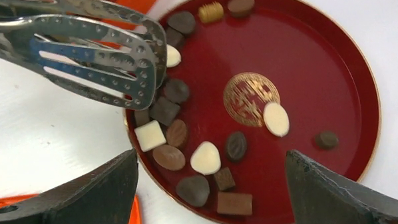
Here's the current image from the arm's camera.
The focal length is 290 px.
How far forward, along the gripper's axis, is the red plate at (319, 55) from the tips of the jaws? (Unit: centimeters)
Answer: Close to 23.1 centimeters.
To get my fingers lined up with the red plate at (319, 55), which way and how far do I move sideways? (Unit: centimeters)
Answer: Something like 14.3 centimeters right.
